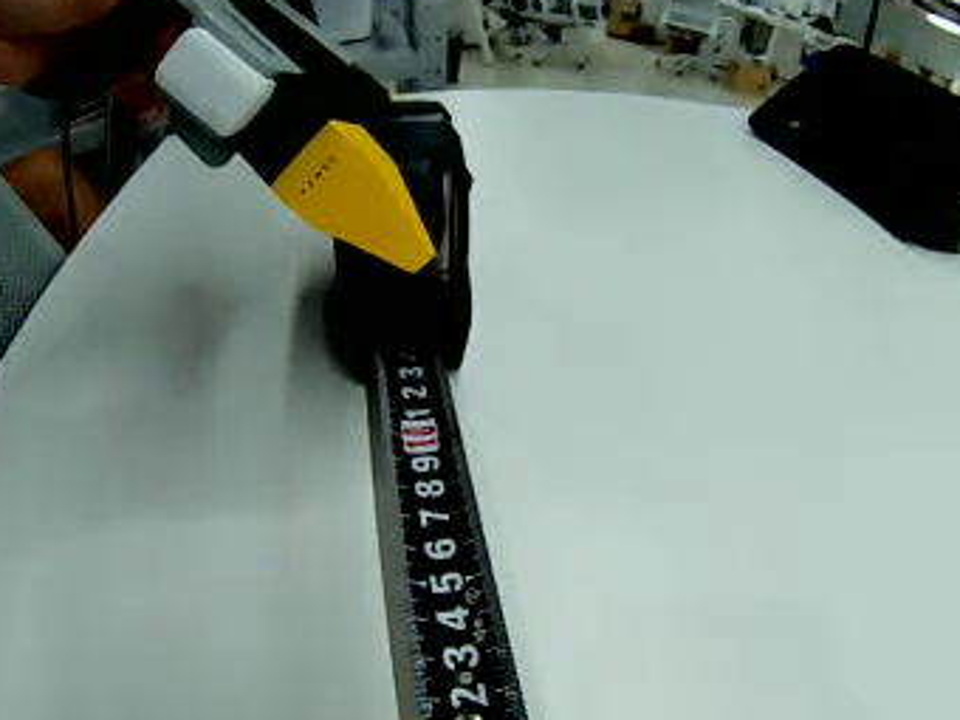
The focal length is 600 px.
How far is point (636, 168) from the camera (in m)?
0.354
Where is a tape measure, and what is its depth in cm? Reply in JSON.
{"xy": [456, 659], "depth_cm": 12.4}
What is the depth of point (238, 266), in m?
0.263
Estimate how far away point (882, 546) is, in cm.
16.5
